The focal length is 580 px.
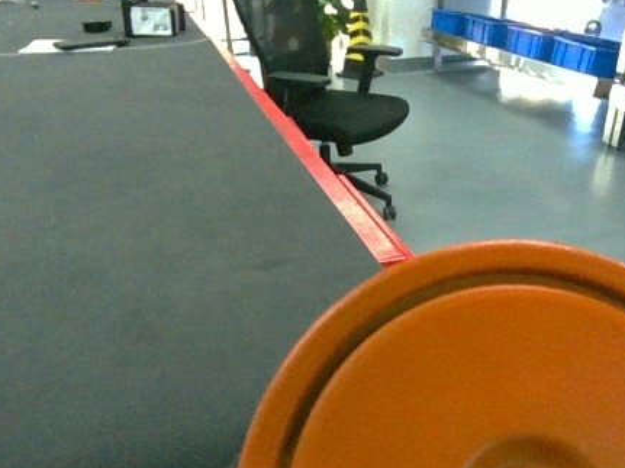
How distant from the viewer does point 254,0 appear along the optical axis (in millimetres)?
2221

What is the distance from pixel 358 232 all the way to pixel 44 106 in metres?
0.729

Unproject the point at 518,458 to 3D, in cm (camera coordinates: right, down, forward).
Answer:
(2.7, 2.9, 7.2)

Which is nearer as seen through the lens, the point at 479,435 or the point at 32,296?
the point at 479,435

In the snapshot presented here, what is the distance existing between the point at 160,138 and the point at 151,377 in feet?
1.837

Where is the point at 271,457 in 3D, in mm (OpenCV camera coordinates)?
(-5, 29, 75)

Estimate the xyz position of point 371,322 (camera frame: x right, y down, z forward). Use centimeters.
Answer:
(0.8, 1.2, 7.5)

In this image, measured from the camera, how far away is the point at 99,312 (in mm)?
517

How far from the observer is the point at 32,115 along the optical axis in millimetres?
1050

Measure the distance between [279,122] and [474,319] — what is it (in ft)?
3.085

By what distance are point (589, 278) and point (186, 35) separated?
1762 millimetres

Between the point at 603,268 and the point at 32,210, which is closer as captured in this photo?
the point at 603,268

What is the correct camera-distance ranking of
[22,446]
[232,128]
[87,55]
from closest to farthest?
[22,446] < [232,128] < [87,55]

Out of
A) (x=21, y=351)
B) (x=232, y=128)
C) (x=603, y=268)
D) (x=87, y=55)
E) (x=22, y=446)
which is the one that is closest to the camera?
(x=603, y=268)

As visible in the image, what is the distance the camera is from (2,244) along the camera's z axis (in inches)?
25.04

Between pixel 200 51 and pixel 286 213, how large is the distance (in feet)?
3.102

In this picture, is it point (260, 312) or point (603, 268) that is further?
point (260, 312)

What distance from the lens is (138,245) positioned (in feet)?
2.047

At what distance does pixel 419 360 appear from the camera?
0.243 ft

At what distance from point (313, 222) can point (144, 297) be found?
0.205m

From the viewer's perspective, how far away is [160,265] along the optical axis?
23.02 inches

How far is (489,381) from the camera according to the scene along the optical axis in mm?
73

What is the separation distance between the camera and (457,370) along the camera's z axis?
0.242ft
